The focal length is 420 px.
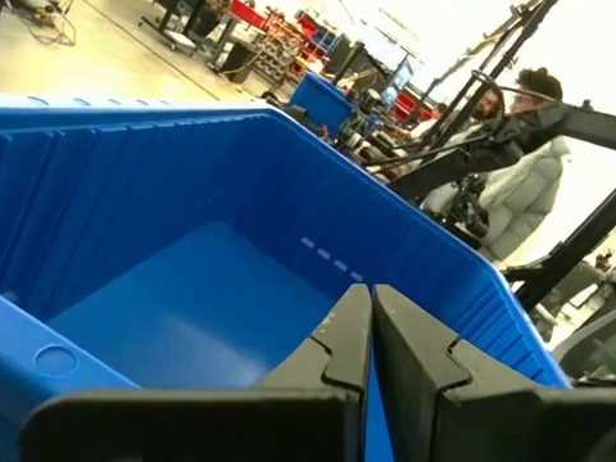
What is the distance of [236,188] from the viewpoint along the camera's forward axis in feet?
2.147

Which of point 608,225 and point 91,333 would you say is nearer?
point 91,333

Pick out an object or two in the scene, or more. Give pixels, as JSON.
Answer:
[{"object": "light coat", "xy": [530, 167]}]

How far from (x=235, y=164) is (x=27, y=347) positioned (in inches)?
19.42

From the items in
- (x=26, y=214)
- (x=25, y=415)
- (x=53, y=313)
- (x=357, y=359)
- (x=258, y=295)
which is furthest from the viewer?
(x=258, y=295)

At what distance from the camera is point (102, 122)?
279mm

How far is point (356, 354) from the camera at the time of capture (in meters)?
0.067

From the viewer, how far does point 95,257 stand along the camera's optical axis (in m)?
0.372

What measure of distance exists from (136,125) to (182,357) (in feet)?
0.734

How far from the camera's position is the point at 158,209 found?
0.438 meters

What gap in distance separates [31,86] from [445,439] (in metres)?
3.344

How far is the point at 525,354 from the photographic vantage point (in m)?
0.417

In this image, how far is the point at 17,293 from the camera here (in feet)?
0.953

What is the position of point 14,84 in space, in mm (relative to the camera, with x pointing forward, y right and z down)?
(2659, -1775, -894)

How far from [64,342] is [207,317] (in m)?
0.367

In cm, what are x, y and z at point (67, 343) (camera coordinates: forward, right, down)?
(12.4, -6.9, 3.2)

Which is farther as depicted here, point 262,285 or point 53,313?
point 262,285

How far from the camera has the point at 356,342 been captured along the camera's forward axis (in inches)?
2.84
